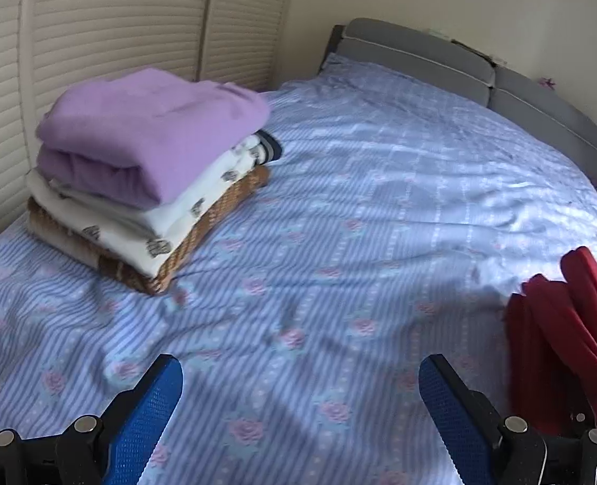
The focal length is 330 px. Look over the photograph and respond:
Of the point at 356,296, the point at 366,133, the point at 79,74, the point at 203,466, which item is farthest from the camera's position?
the point at 79,74

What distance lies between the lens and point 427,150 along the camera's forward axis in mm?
672

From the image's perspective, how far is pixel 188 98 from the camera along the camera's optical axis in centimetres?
28.5

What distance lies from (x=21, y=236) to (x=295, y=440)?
0.37 meters

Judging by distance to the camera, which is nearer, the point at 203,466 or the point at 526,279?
the point at 203,466

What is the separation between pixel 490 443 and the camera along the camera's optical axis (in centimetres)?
5.7

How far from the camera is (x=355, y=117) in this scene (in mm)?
764

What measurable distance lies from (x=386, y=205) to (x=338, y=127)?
30.2cm

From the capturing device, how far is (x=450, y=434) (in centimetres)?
7.6

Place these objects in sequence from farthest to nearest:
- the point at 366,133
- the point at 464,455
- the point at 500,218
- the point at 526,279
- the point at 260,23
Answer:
the point at 260,23 > the point at 366,133 > the point at 500,218 > the point at 526,279 > the point at 464,455

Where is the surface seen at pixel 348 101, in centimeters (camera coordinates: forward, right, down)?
(94.7, 15.4, -44.2)

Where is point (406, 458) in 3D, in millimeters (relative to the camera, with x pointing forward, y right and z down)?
(179, 75, 147)

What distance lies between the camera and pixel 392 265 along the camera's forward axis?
0.33 metres

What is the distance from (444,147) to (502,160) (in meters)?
0.28

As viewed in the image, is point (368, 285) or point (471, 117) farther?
point (471, 117)

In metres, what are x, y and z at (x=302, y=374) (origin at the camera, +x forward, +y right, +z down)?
(0.222, 0.003, 0.095)

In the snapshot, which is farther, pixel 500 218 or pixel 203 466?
pixel 500 218

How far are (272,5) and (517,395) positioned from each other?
86.55 inches

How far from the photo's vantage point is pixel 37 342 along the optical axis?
191 mm

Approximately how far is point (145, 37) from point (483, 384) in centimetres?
137.7

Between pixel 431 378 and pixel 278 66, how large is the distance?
238.3 cm

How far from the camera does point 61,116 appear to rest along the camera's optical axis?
0.662ft

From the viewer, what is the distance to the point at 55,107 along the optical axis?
0.21 meters
